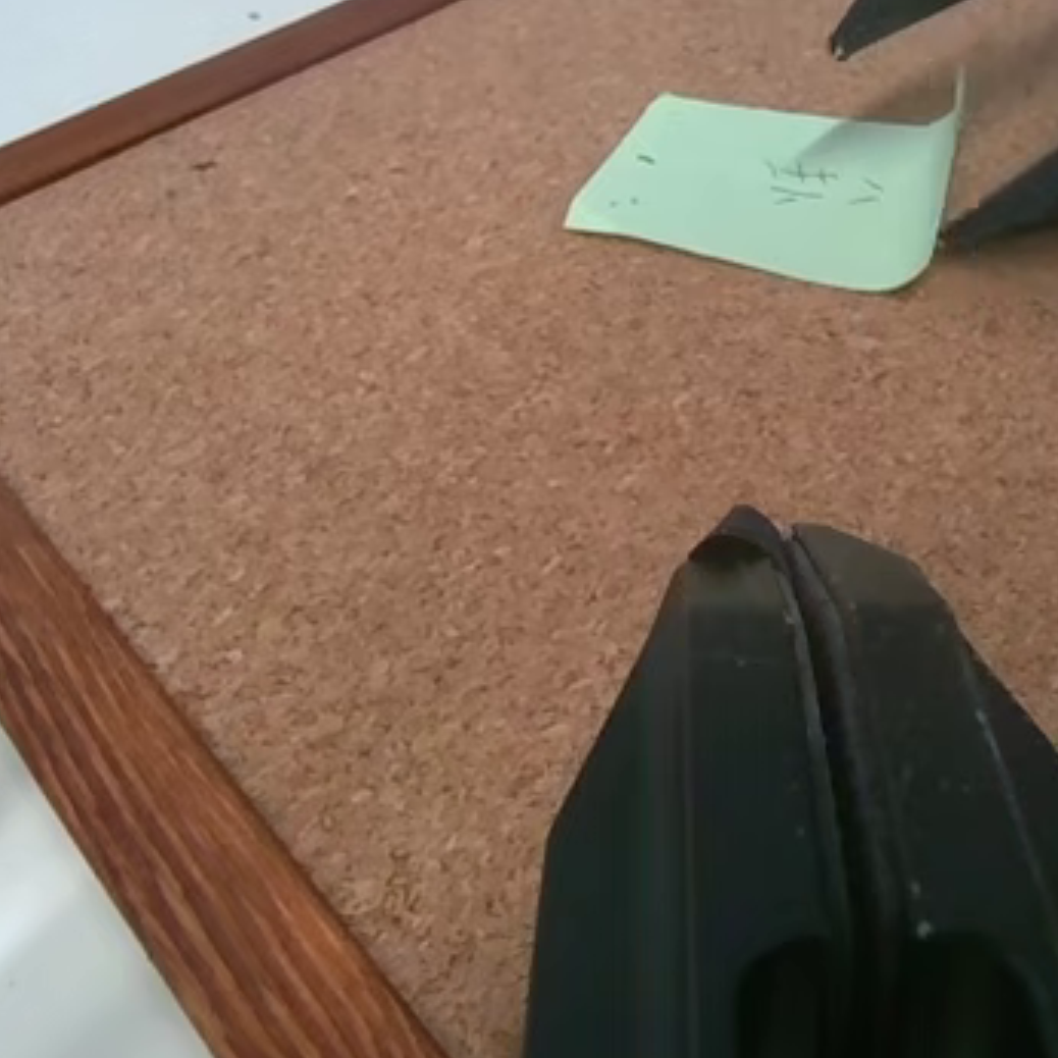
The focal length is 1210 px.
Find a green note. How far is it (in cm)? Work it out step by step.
Position in the image: (824, 200)
Edges: (572, 203), (947, 183)
Size in pixels = √((947 - 572)² + (203 - 183)²) = 376 px
Real size ≈ 7.1 cm
Distance from the camera = focal length · real size / size in pixels = 1210 · 7.1 / 376 = 22.8 cm
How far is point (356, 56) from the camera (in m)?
0.271
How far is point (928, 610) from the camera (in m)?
0.081
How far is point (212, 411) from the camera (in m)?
0.193
